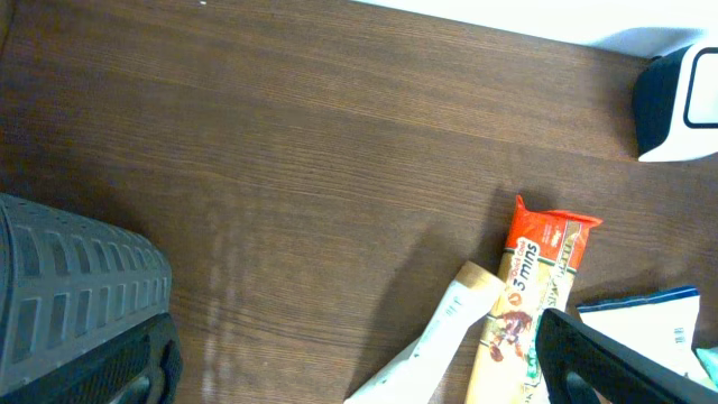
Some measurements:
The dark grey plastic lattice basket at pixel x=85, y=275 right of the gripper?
no
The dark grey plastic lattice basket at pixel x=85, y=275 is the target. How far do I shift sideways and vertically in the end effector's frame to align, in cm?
16.5 centimeters to the left, 6.3 centimeters down
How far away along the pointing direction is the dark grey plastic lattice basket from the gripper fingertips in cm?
about 10.5 centimeters
